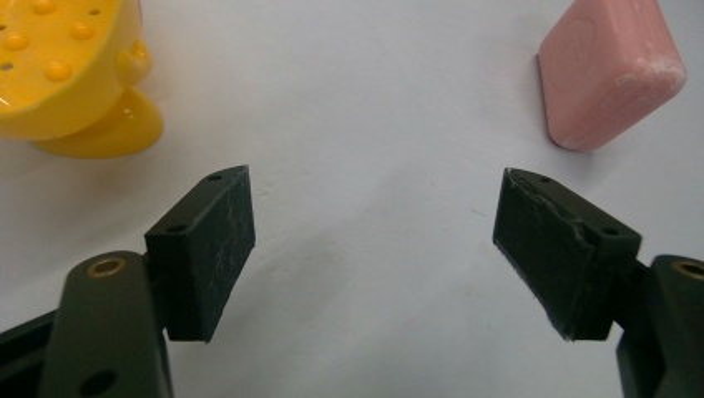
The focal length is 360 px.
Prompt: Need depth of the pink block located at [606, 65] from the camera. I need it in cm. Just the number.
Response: 15.3

